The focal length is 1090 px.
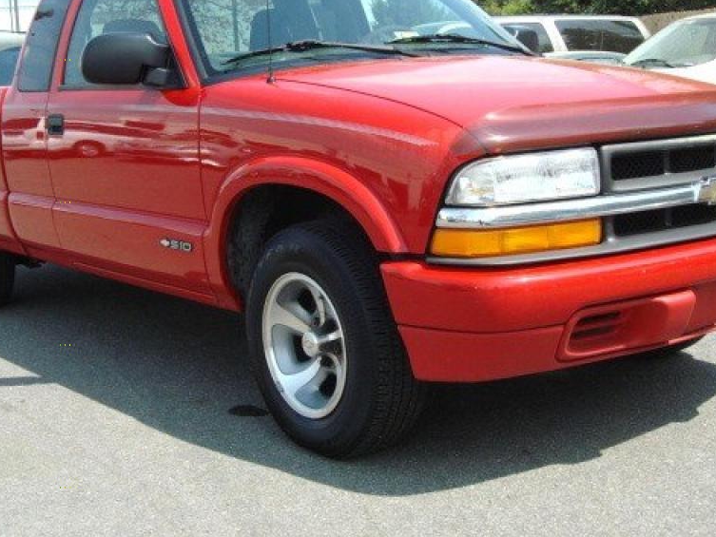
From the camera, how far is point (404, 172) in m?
3.29

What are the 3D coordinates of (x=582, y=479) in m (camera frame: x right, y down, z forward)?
(0.72, 0.67, 3.50)

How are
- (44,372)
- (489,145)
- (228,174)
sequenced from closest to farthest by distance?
(489,145), (228,174), (44,372)

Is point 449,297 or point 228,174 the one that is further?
point 228,174

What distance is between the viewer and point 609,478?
3497 millimetres

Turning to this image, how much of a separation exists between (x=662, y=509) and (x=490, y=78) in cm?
154

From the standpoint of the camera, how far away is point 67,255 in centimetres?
524

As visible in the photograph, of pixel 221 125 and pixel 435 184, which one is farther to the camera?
pixel 221 125

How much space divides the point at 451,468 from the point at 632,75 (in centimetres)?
157

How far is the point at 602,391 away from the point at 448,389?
2.02 ft

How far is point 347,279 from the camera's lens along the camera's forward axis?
3.49m

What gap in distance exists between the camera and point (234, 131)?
394 centimetres

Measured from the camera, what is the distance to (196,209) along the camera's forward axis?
420 cm

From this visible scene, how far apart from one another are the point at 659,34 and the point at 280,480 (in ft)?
29.7

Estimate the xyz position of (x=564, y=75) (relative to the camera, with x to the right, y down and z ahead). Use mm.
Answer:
(743, -695, 3909)

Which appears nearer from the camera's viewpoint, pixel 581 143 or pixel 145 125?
pixel 581 143

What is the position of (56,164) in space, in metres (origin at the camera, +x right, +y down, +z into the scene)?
(-1.40, -0.48, 5.06)

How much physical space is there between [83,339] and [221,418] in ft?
5.37

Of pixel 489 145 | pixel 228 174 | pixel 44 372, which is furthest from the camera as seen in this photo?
pixel 44 372

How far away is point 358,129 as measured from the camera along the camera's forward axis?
11.3 ft

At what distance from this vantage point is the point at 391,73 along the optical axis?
3.90m

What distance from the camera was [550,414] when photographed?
13.4 feet

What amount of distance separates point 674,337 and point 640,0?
26.4 metres
